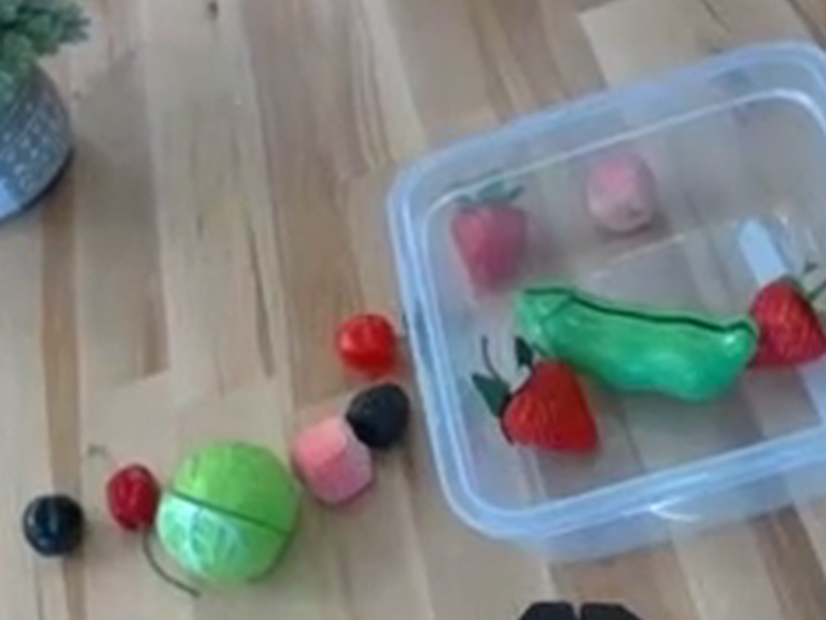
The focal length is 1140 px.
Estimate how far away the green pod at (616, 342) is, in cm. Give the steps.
True size ≈ 8.9 cm
Opposite edges: (511, 324), (746, 365)
Apparent size = √((746 - 511)² + (365 - 324)²) = 239 px
Depth = focal length · true size / apparent size = 1140 · 8.9 / 239 = 42.5 cm
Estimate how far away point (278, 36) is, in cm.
59.9
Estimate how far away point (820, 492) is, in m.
0.382
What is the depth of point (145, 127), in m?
0.586
